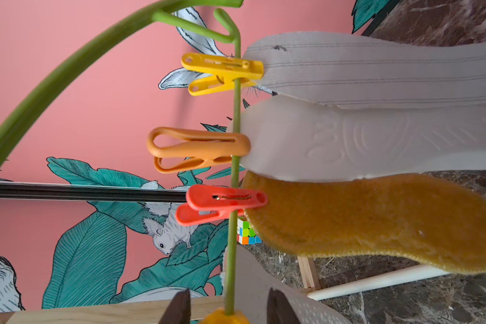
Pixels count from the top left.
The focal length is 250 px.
Input: Please give the horizontal and the vertical move that line up the jaws with the orange clip at x=210, y=155.
Output: left: 0.4 inches; up: 1.2 inches
Input: What advance is still needed to bring the fingertips level with the orange clip at x=210, y=155?
Output: 2.3 inches
